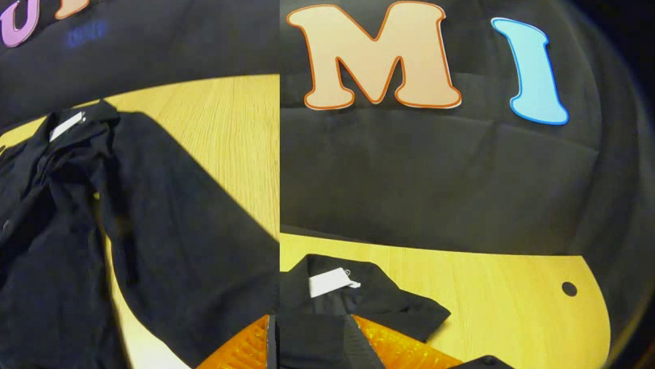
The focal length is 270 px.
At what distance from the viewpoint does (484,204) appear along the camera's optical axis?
528 millimetres

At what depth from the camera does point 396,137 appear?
1.884 feet

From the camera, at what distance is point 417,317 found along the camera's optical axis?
333 mm

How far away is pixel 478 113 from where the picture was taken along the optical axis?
0.499m

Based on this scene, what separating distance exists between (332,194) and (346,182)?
0.047m

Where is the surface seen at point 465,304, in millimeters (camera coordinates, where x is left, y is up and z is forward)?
(-245, -207, 364)

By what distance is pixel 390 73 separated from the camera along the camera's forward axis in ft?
1.725

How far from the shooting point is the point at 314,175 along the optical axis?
61.9 cm

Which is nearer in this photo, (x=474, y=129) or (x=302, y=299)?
(x=302, y=299)

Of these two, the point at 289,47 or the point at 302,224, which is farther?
the point at 302,224

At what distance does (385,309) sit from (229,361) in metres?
0.356

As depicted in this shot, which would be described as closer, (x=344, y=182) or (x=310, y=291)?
(x=310, y=291)

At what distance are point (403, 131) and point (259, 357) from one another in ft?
1.853

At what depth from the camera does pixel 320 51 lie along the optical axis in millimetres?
535

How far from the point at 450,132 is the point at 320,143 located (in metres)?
0.294

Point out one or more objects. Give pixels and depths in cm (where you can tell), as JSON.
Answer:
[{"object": "white label", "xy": [330, 282], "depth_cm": 44.8}, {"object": "collar", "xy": [384, 305], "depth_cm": 38.0}, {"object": "whole garment", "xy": [37, 261]}]

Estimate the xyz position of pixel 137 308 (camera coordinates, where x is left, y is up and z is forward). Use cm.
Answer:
(11.9, -8.5, 11.9)

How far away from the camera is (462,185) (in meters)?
0.543
